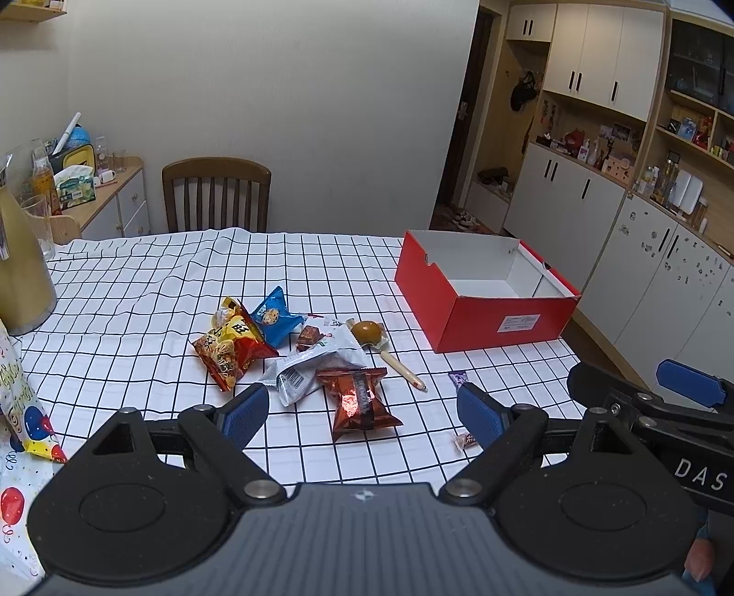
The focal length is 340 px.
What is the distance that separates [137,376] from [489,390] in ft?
1.62

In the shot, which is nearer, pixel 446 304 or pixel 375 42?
pixel 446 304

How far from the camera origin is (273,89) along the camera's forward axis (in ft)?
3.46

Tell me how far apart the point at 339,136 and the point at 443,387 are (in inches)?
44.59

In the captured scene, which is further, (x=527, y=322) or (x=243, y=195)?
(x=243, y=195)

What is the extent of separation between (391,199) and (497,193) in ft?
5.72

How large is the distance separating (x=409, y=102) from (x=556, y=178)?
4.857 feet

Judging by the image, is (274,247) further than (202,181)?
No

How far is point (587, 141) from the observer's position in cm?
202.4

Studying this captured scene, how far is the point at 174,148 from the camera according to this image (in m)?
1.07

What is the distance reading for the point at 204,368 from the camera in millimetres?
417

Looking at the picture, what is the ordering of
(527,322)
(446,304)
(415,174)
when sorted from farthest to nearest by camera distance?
(415,174) → (527,322) → (446,304)

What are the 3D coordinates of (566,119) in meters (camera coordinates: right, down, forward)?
(1.676, -1.546, 2.163)

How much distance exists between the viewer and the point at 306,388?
40.3 centimetres

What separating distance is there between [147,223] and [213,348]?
1.10 metres

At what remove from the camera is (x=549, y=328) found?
55.4 cm

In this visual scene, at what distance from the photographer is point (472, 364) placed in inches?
19.97

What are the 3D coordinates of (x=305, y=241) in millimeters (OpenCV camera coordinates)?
(-127, -142, 739)

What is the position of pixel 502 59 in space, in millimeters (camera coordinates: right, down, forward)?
(1263, -2252, 2341)

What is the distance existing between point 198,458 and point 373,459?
1.043 feet

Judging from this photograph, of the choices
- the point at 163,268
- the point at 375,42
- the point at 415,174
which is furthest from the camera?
the point at 415,174

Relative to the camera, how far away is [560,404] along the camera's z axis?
1.502 feet

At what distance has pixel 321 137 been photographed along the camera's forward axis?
1230 mm
